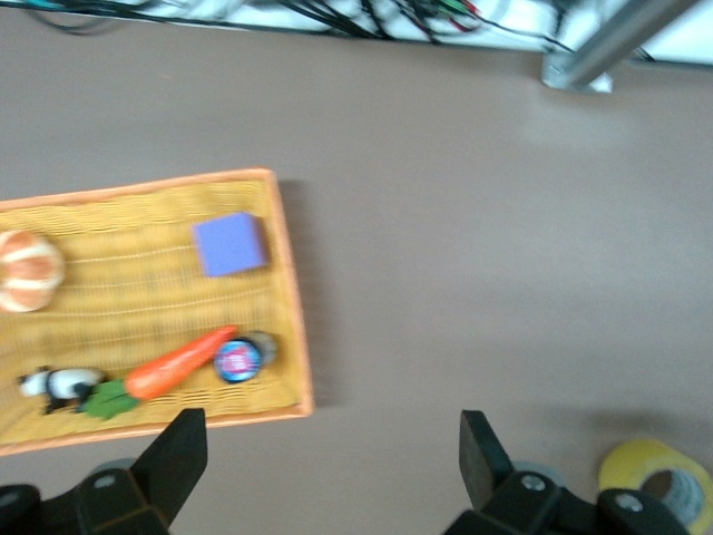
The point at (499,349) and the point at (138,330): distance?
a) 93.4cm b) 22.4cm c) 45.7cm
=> c
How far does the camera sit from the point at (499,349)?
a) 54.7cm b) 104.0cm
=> a
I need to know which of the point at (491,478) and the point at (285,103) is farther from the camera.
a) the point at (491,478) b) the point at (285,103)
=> b
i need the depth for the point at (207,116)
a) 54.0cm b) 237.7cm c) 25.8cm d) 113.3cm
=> a
